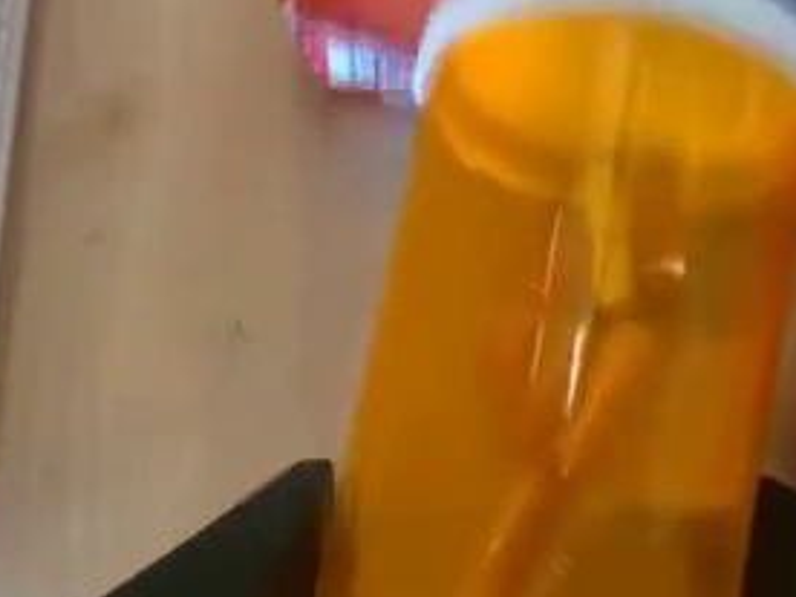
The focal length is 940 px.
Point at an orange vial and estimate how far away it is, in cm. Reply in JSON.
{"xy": [575, 361], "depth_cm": 8.7}
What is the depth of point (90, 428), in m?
0.117
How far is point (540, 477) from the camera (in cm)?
8.5
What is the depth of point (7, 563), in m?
0.113
